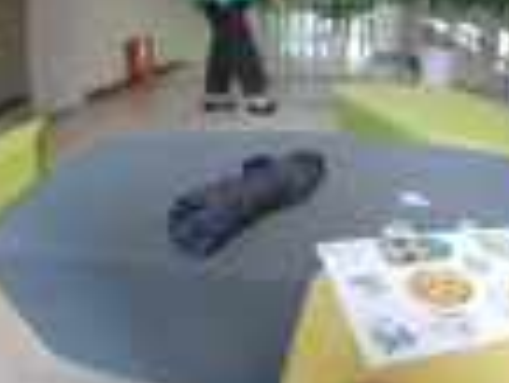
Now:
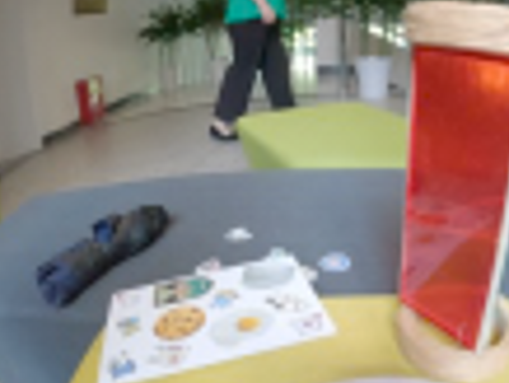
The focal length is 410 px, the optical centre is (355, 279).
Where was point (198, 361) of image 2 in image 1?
[497, 333]
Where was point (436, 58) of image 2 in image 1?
out of view
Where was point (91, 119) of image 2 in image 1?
[138, 79]
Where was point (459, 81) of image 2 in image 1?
out of view
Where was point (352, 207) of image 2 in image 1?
out of view
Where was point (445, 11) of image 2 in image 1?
out of view
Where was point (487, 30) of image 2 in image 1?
out of view
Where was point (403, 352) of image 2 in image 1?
out of view
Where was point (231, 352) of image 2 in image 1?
out of view
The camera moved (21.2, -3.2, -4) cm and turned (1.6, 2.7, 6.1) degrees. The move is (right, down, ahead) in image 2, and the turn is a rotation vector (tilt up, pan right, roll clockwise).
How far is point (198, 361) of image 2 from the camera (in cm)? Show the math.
In image 1: (497, 333)
Lens distortion: too large to triangulate
Depth ≈ 30.9 cm
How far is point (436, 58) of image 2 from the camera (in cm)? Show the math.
In image 1: out of view, so can't triangulate
Depth ≈ 21.1 cm
